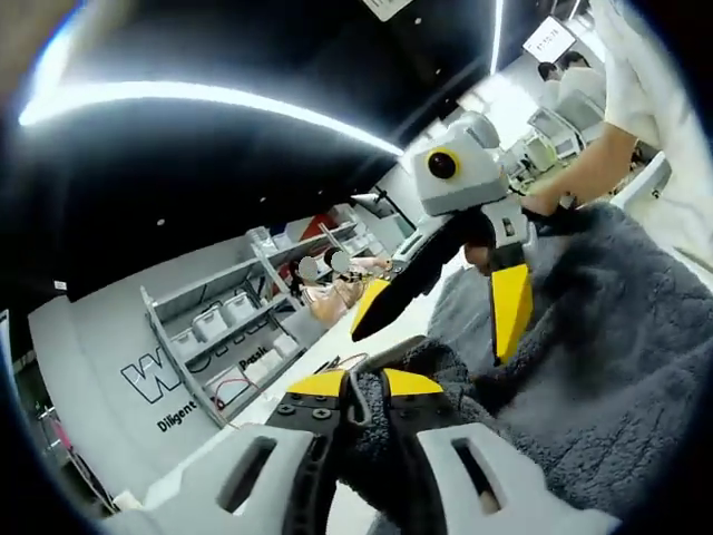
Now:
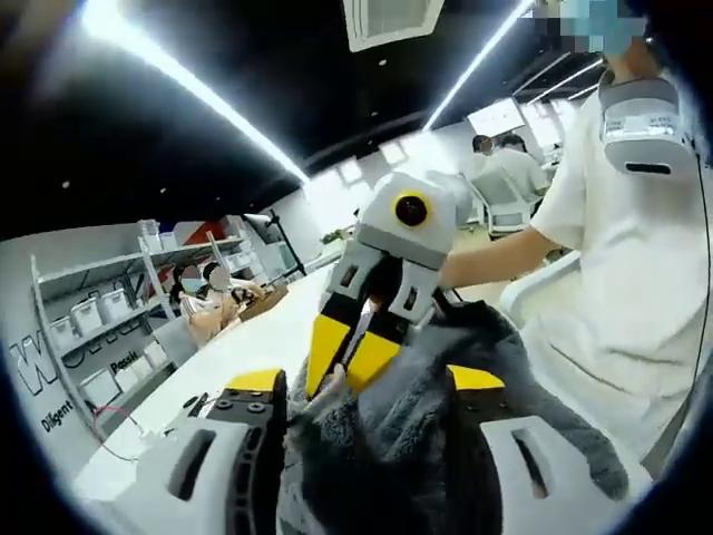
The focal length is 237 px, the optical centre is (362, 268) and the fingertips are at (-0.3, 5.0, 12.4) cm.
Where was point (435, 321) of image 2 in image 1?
[544, 233]
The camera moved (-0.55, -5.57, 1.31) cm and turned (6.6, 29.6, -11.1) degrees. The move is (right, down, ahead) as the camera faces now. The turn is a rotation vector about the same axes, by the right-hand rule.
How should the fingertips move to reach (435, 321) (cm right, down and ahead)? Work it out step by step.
Same point in image 1: (544, 233)
Lens distortion: too large to triangulate
Depth ~ 34.2 cm
Right of the camera ~ 11.1 cm
Down from the camera ~ 8.1 cm
Offset = (right, down, depth) - fingertips = (11.1, 8.1, 34.2) - (-0.3, 5.0, 12.4) = (11.4, 3.1, 21.8) cm
Between the fingers? no
